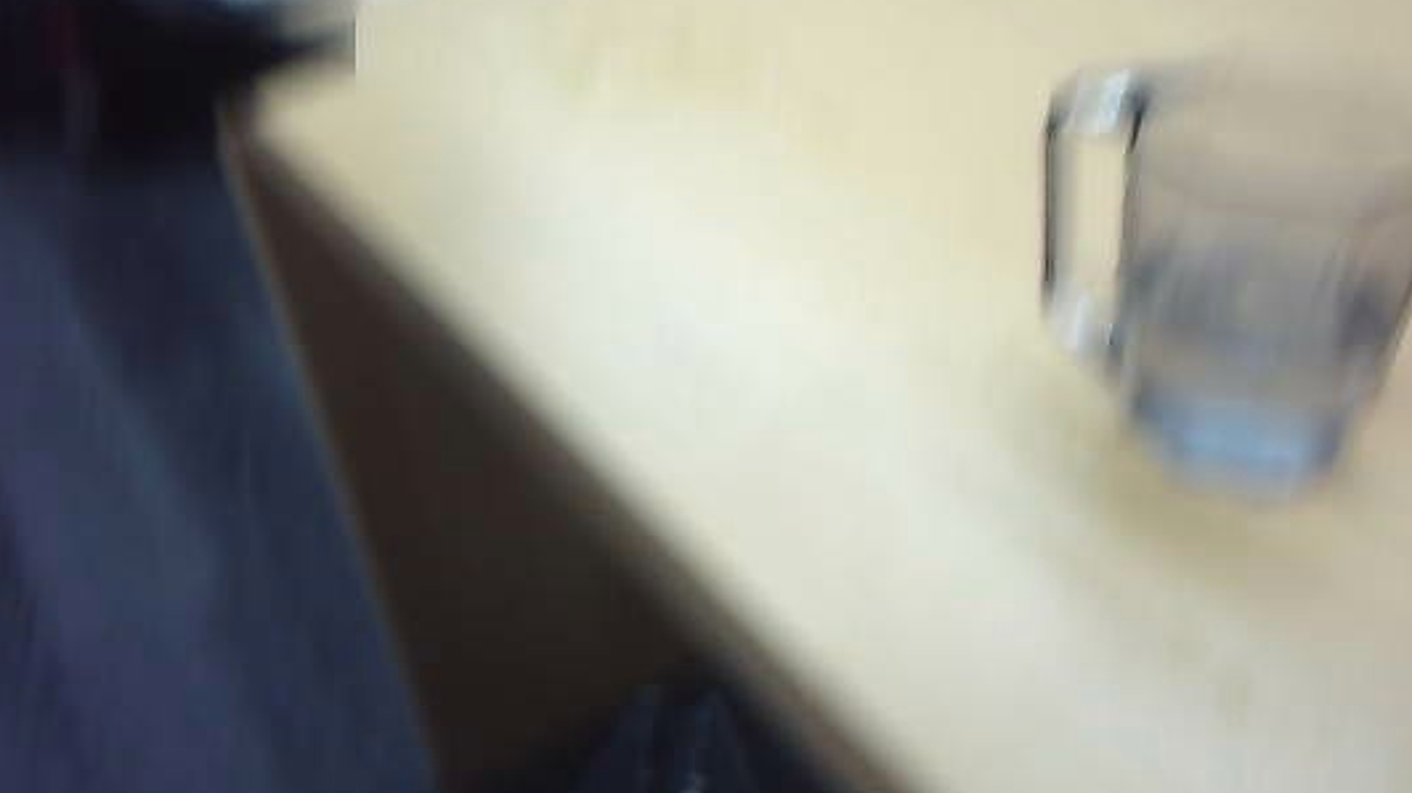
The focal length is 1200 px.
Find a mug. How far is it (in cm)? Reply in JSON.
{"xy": [1285, 200], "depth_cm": 30.2}
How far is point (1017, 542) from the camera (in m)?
0.333
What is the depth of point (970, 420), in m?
0.380
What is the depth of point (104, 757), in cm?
120.3
